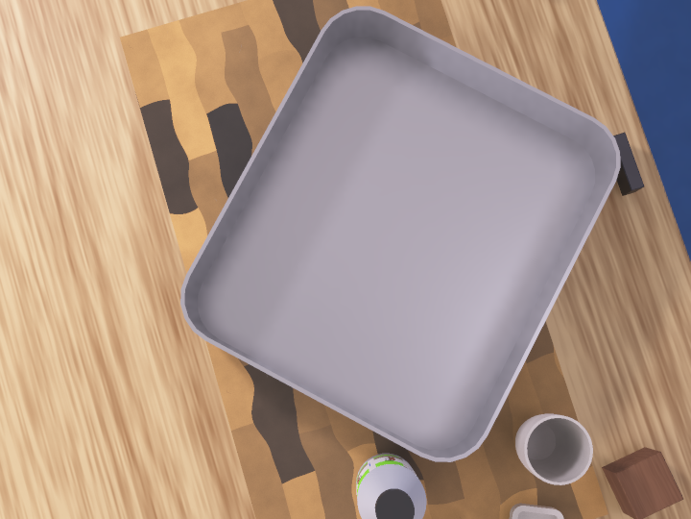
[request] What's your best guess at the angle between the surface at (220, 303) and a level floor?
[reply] 0°
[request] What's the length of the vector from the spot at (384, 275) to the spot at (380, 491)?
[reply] 0.224 m
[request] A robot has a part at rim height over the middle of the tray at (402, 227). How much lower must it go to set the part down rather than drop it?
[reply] 0.068 m
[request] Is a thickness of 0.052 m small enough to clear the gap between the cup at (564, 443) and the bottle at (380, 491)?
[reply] yes
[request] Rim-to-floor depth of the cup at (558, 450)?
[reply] 0.084 m
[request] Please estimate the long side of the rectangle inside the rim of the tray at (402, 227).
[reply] 0.329 m
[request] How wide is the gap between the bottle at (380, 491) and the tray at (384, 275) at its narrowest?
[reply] 0.013 m
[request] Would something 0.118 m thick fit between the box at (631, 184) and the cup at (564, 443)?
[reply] yes
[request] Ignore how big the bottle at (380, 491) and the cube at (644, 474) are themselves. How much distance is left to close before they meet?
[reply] 0.173 m
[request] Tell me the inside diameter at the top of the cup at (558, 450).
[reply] 0.053 m
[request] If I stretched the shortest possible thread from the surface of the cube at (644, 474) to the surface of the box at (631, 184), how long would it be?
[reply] 0.238 m
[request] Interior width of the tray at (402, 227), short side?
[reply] 0.289 m
